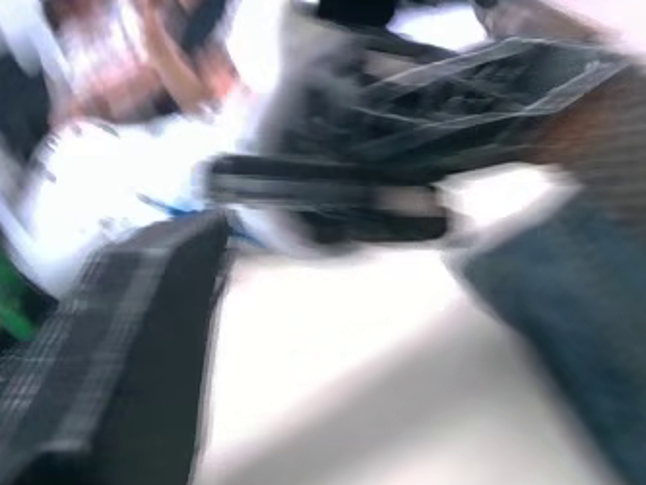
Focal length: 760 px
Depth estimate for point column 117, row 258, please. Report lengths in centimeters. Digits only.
8.3
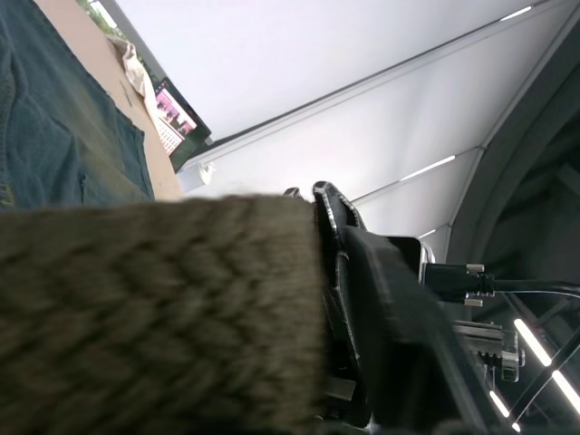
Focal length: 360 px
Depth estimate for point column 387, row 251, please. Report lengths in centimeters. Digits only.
8.0
